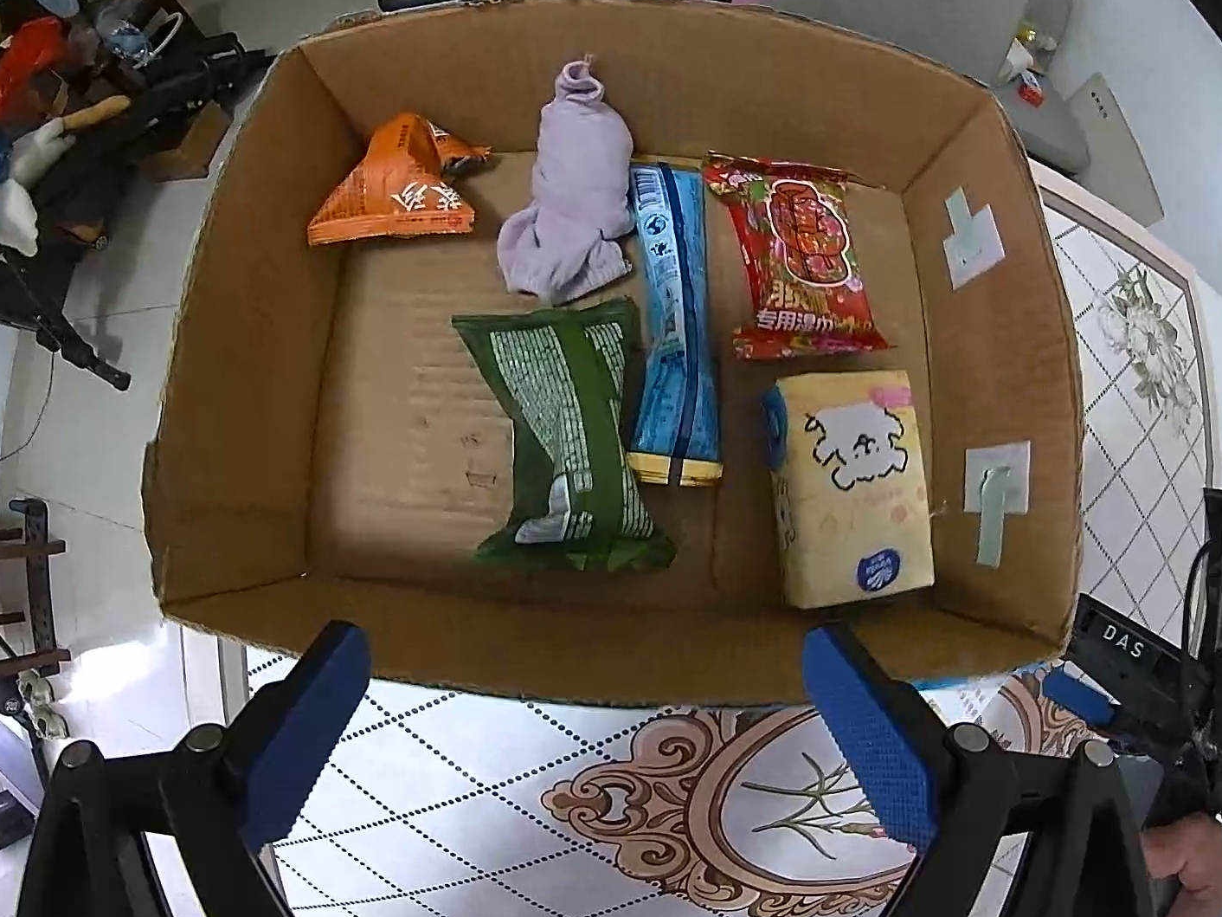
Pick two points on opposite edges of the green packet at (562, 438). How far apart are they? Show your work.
True size ~ 11.1 cm
Edges: (548, 309), (577, 569)
Apparent size = sqrt((577 - 548)**2 + (569 - 309)**2) = 262 px
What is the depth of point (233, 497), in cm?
18.1
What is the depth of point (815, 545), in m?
0.187
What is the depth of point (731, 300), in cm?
24.4
